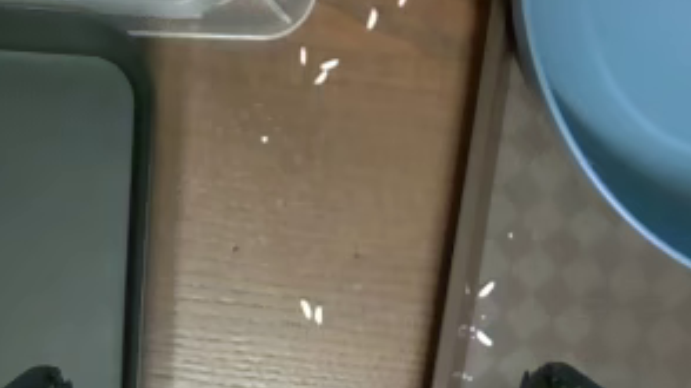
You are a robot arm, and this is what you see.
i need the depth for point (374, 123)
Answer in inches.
10.4
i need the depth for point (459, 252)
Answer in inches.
10.6
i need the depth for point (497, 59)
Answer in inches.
10.5
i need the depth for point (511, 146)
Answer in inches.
10.6
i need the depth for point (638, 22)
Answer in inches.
10.8
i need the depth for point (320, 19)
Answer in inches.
10.1
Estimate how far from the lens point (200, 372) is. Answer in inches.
10.3
